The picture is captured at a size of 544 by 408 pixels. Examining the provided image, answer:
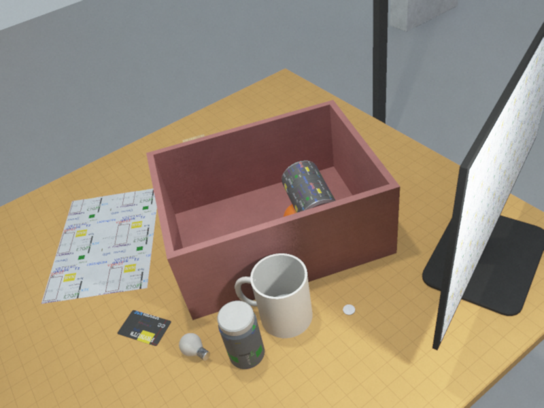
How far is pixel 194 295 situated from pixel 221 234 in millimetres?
210

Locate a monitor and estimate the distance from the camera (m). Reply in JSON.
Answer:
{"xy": [485, 204], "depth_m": 0.680}

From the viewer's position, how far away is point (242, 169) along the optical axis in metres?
1.106

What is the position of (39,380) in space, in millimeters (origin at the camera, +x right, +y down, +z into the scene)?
(-396, 301, 876)

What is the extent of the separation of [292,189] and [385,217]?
6.92 inches

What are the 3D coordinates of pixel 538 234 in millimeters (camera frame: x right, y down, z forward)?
(492, 57, 948)

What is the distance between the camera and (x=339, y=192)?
1113 mm

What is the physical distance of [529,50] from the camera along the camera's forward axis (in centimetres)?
63.7

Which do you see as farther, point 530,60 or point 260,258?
point 260,258

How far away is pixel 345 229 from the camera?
0.887 m

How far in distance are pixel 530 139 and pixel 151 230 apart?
76.9cm

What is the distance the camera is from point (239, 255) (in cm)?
85.1

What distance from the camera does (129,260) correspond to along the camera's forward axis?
3.454 ft

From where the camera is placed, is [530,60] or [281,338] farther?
[281,338]

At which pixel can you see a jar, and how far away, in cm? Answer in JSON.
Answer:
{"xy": [241, 334], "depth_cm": 77.4}

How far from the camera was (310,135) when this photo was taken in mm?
1101

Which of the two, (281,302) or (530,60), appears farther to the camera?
(281,302)

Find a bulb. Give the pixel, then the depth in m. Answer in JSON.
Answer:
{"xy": [193, 347], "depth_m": 0.848}

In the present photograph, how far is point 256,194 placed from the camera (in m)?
1.142

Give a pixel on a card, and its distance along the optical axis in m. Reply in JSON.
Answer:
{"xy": [144, 328], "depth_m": 0.925}

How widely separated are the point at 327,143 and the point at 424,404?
1.890 feet
